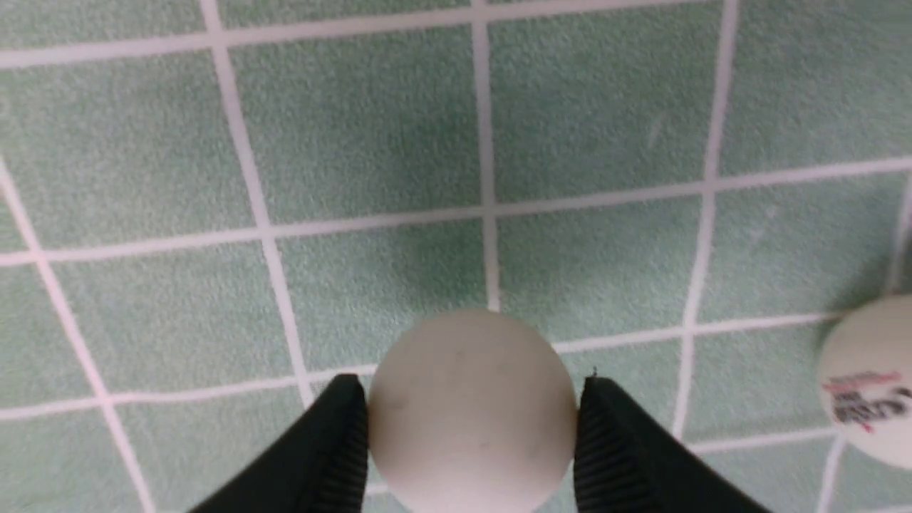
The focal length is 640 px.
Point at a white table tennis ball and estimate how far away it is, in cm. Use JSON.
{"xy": [866, 358], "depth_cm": 14.1}
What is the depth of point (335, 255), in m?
0.140
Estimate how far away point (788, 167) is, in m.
0.139
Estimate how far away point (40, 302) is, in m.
0.140
